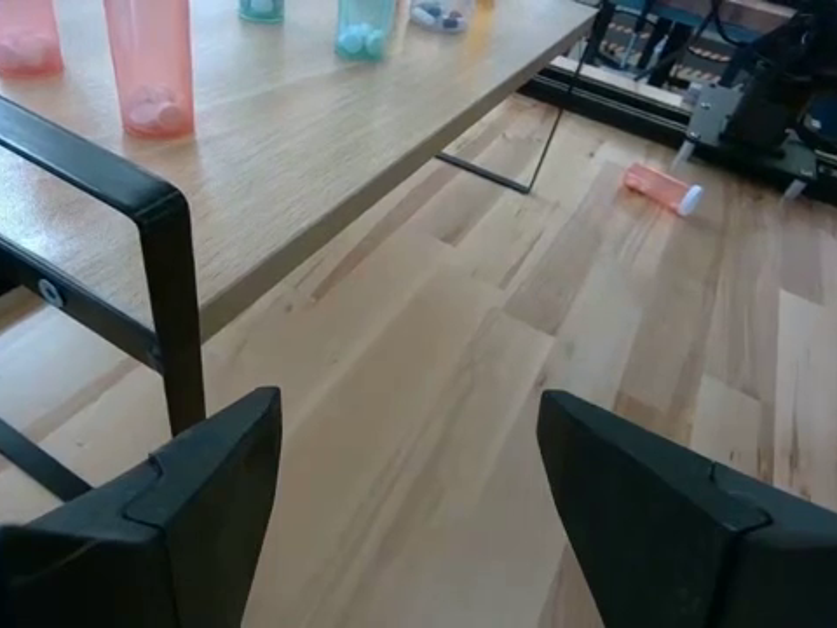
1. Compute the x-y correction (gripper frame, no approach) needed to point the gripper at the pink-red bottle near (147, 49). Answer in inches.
3.0in to the left; 2.9in up
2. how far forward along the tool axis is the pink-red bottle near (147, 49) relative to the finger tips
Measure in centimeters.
Approximately 8.8cm
